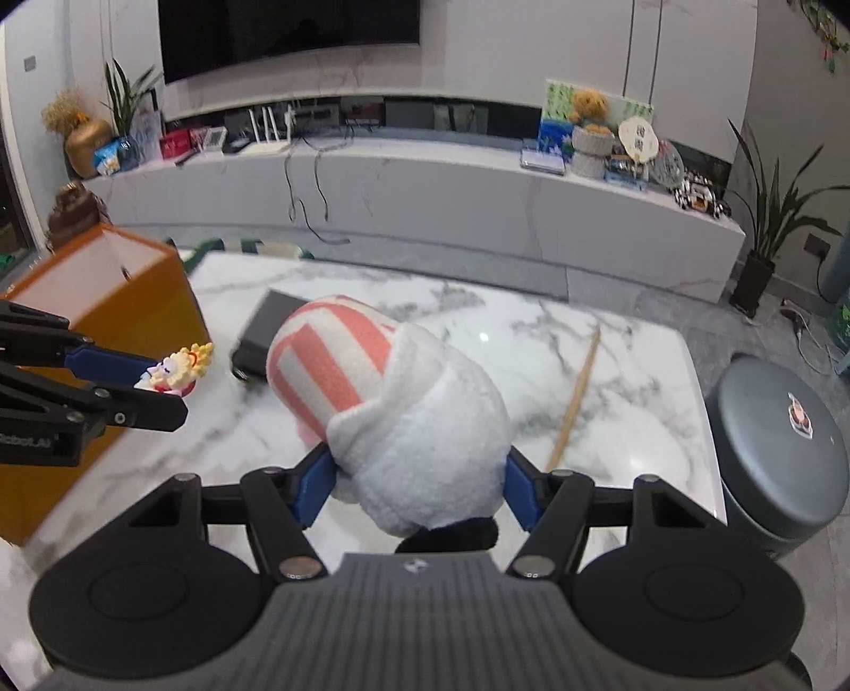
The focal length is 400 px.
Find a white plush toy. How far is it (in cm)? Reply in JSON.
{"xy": [414, 426], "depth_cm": 11.5}
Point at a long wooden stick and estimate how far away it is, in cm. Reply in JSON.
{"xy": [583, 380], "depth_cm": 34.1}
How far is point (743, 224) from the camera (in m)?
1.08
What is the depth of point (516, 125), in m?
1.26
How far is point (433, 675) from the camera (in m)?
0.04
